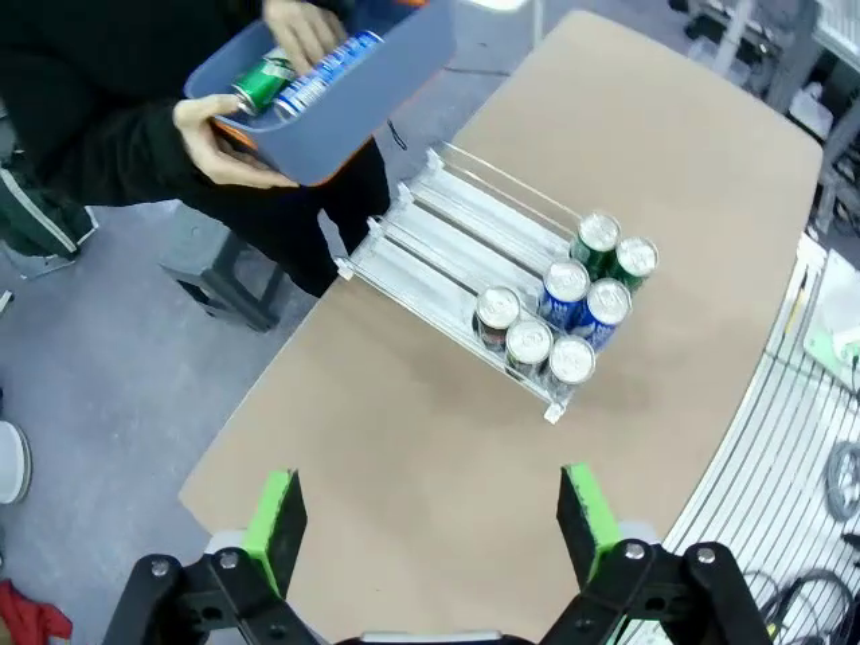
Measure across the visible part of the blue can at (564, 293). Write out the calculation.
Physical size ≈ 4.7 cm
Endpoints: (543, 288), (583, 299)
Size in the image = √((583 − 543)² + (299 − 288)²) = 41 px
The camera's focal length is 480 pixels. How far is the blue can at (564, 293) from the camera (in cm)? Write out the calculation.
Depth = focal length × physical size ÷ size in the image = 480 × 4.7 ÷ 41 = 55.0 cm
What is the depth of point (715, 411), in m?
0.595
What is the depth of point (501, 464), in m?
0.613
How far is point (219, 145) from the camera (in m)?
0.445
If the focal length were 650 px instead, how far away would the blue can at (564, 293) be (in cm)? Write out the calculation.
Depth = focal length × physical size ÷ size in the image = 650 × 4.7 ÷ 41 = 74.5 cm
